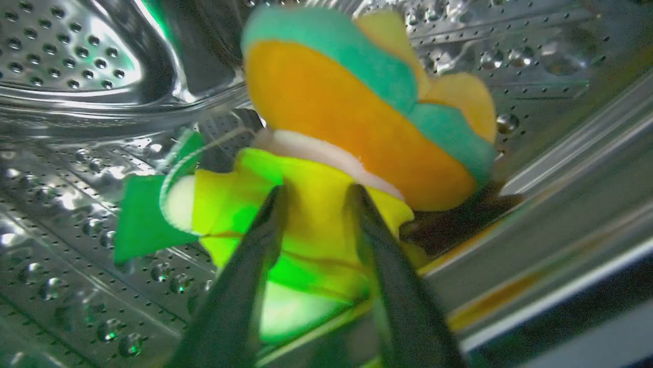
Prompt: How far into the scene is pixel x=588, y=279, counting from the camera (centimeters)?
Response: 5.9

